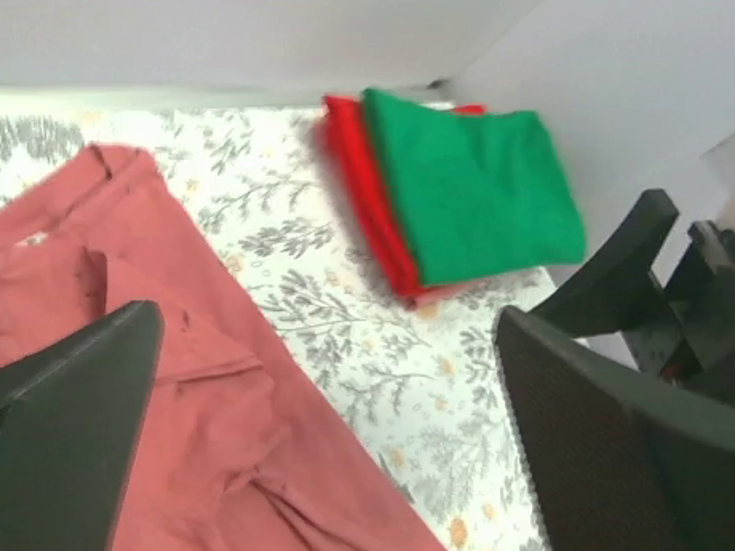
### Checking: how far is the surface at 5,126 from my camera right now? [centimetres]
42.4 centimetres.

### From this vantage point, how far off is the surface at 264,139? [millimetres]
583 millimetres.

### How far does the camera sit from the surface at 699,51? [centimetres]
66.8 centimetres.

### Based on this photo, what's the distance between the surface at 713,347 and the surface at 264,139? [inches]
16.3 inches.

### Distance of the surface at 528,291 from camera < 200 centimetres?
Yes.

